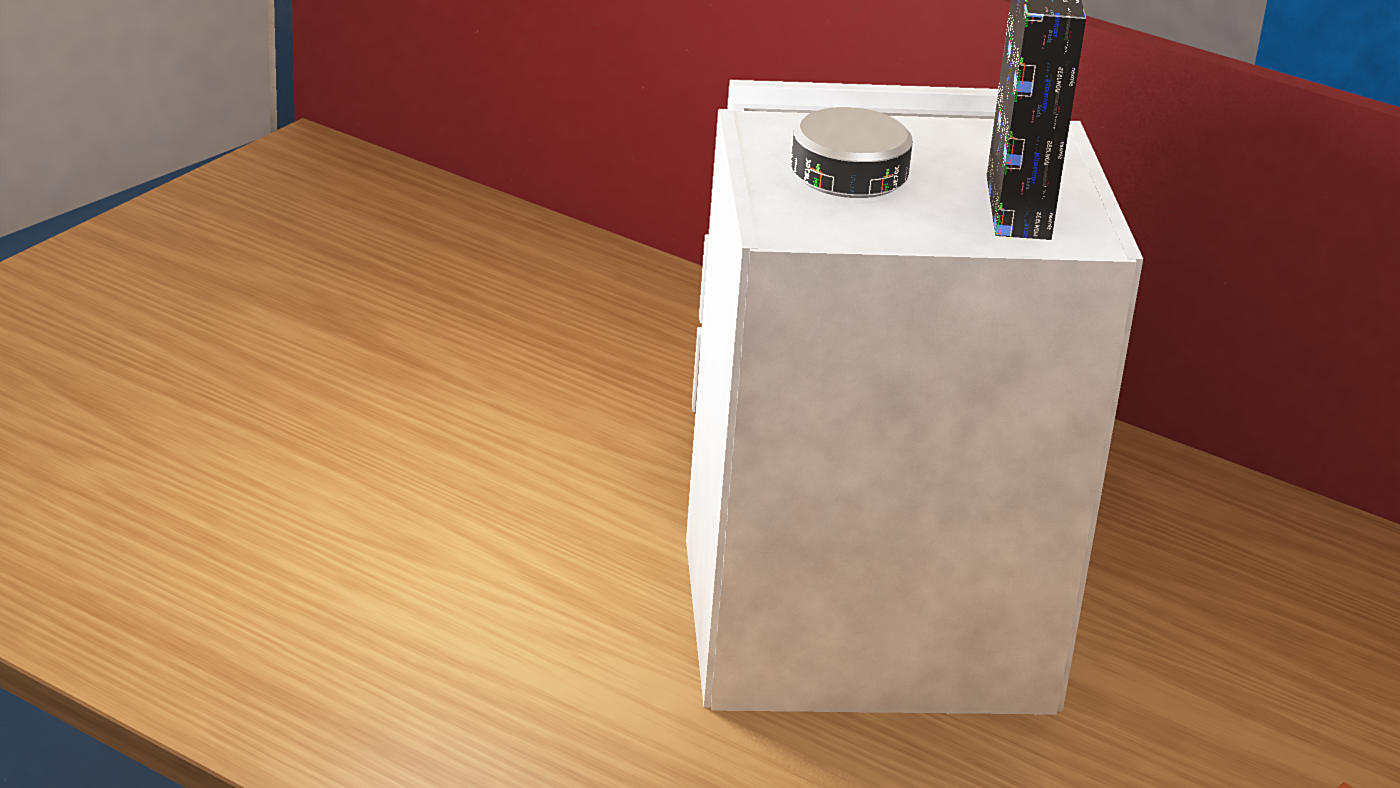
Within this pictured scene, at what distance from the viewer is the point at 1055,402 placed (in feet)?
5.751

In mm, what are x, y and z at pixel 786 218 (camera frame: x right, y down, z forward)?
(60, -121, 1719)

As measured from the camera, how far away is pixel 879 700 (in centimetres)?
188.1

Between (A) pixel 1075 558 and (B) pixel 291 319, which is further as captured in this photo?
(B) pixel 291 319

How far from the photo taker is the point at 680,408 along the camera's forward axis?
2248mm

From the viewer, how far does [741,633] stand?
6.038 ft

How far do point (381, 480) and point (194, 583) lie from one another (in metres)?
0.208

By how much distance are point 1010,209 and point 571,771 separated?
0.514m

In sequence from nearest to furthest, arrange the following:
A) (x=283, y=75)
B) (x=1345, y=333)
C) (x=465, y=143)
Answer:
(x=1345, y=333) < (x=465, y=143) < (x=283, y=75)

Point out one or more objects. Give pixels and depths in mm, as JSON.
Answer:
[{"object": "box", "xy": [1033, 115], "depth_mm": 1669}]

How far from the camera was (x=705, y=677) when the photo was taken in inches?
73.60

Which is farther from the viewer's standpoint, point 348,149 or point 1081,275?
point 348,149

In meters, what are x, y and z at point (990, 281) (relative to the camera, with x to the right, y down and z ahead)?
(0.198, -0.077, 1.698)

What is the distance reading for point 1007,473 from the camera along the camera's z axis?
1.781 metres

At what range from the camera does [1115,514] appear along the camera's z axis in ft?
7.036

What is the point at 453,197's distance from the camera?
2578 millimetres

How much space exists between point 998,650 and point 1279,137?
1.729 ft

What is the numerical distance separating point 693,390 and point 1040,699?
0.480 metres
